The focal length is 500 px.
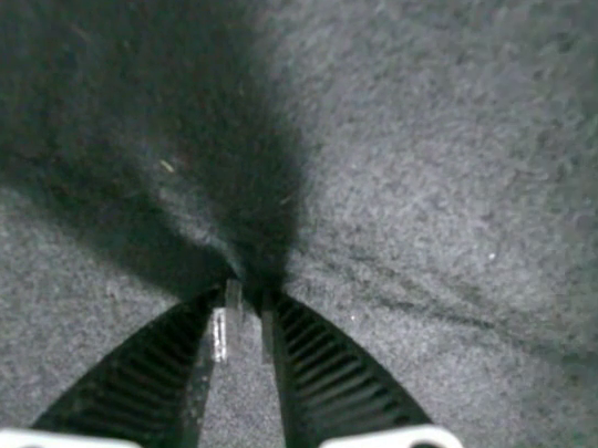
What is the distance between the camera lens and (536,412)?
141 mm

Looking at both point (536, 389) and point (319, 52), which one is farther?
point (536, 389)

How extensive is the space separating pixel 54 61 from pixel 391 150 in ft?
0.217

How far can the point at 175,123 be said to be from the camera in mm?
98

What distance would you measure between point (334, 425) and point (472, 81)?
6.5 cm

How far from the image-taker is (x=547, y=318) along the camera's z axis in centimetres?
12.2

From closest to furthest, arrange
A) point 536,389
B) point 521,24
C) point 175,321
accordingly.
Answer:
point 521,24
point 175,321
point 536,389

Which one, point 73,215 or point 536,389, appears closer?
point 73,215

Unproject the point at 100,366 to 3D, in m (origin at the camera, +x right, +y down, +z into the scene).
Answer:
(-0.038, 0.027, 0.094)

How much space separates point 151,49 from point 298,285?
61mm

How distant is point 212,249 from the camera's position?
0.116 metres

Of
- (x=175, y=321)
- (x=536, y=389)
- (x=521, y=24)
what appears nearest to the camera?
(x=521, y=24)

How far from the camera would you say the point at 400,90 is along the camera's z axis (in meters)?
0.093

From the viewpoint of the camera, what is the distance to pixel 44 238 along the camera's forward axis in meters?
0.115

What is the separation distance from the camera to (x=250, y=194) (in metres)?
0.107

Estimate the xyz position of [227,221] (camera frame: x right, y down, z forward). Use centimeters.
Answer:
(-1.6, 0.0, 11.2)

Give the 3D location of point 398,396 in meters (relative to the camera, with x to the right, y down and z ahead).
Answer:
(0.018, 0.031, 0.090)

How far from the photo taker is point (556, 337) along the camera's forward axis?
0.411 feet

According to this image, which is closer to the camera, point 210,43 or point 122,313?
point 210,43

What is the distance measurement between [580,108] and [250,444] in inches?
4.95

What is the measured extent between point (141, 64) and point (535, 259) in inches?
3.63

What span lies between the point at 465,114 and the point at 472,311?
5.0 centimetres

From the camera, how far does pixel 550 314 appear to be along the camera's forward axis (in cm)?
12.1
